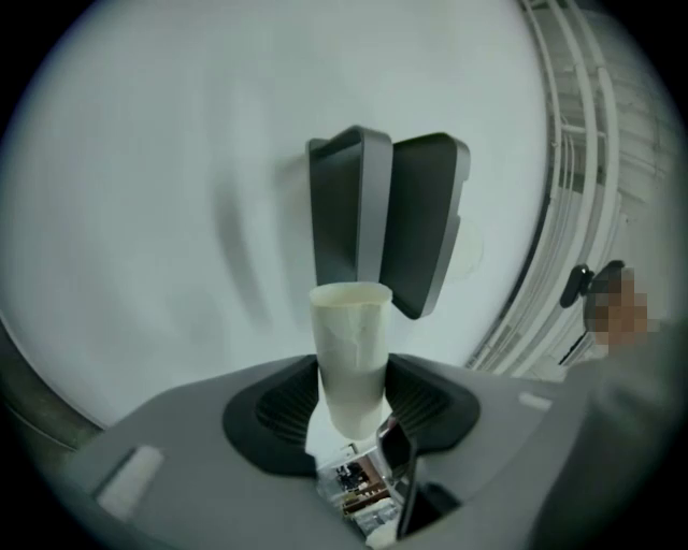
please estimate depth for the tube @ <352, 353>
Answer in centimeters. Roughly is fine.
8 cm
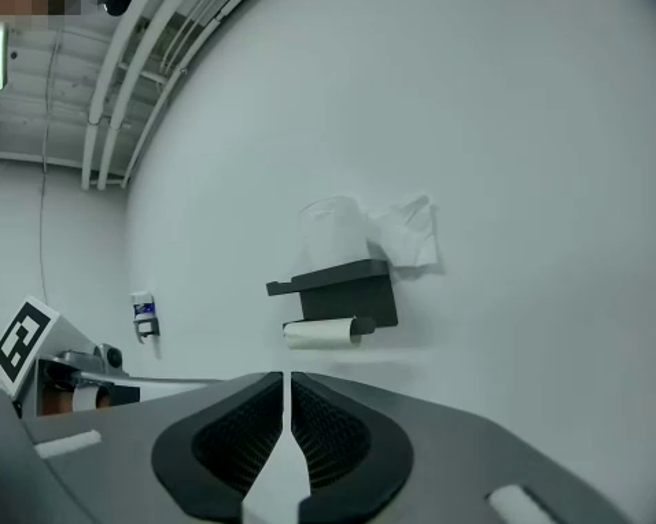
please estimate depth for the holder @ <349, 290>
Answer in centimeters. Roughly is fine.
34 cm
